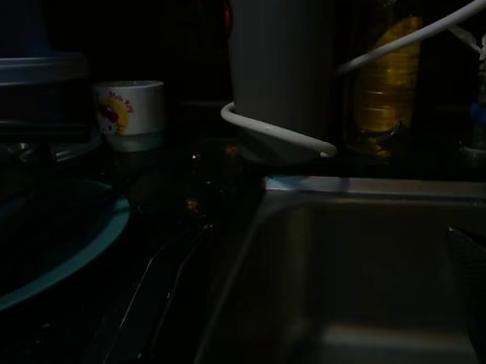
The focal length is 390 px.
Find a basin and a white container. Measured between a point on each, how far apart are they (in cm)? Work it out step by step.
Basin: at (335, 322), depth: about 46.0 cm
White container: at (129, 105), depth: about 46.0 cm
Difference in the image plane: about 35.4 cm
Depth difference = 46.0 - 46.0 = 0.0 cm
Total distance = sqrt(difference in the image plane^2 + depth difference^2) = sqrt(35.4^2 + 0.0^2) = 35.4 cm
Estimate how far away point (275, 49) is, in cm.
38.7
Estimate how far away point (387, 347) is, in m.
0.453
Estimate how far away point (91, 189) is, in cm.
31.2
